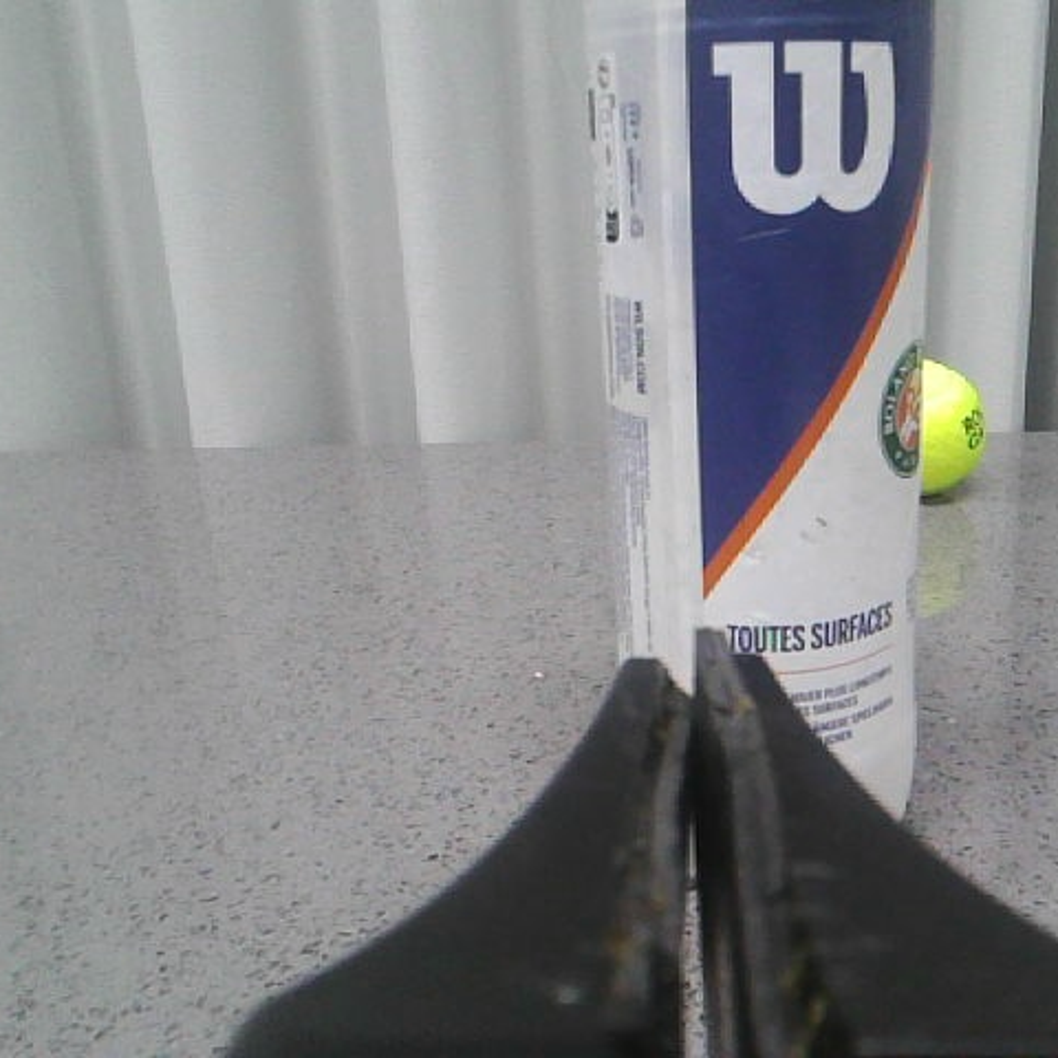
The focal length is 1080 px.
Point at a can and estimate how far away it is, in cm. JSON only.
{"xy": [761, 126], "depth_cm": 20.2}
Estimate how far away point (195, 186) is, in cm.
63.2
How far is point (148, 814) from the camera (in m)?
0.302
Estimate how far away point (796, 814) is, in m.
0.080
